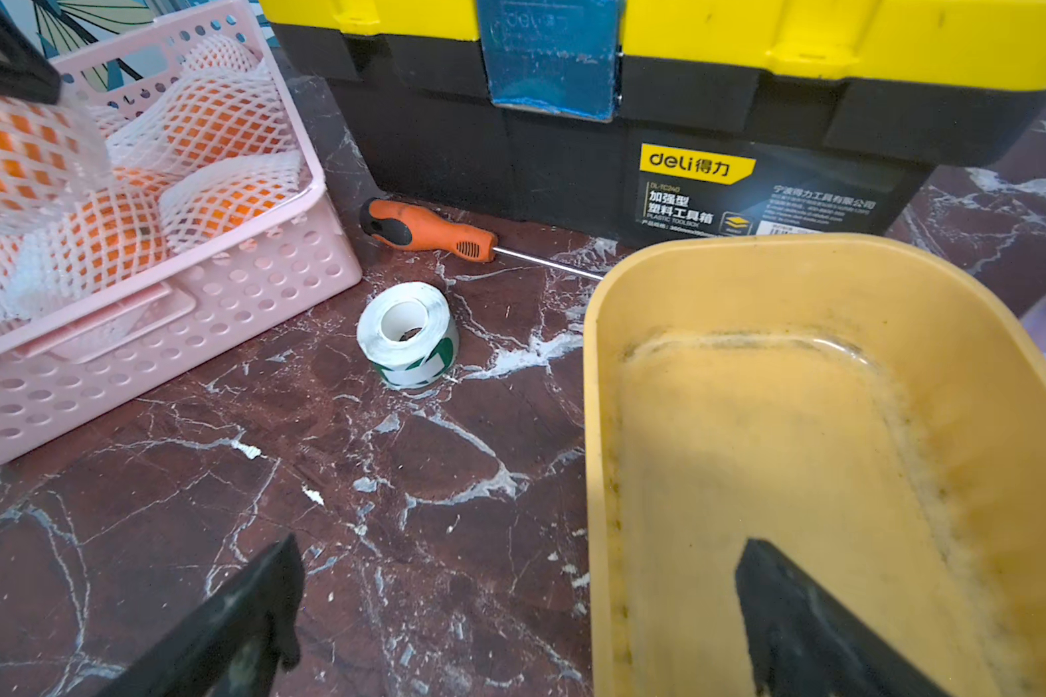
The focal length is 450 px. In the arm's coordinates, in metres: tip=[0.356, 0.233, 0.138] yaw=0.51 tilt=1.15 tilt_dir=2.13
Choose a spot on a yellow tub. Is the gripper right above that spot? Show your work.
Yellow tub: at (786, 269)
Where the gripper would land: (549, 631)
Error right in the image ~ 0.123 m
Error up in the image ~ 0.130 m
Image right, in the arm's axes = (cos(yaw), sin(yaw)) = (cos(0.51), sin(0.51)) = (0.873, 0.488)
Image up, in the arm's axes = (-sin(yaw), cos(yaw)) = (-0.488, 0.873)
Move = error right * image right + error up * image up = 0.123 * (0.873, 0.488) + 0.130 * (-0.488, 0.873) = (0.044, 0.174) m
New position = tip + move = (0.356, 0.233) + (0.044, 0.174) = (0.400, 0.407) m
Distance to move = sqrt(0.044**2 + 0.174**2) = 0.179 m
Lined up (within 0.02 m)? 0.179 >= 0.02, so no
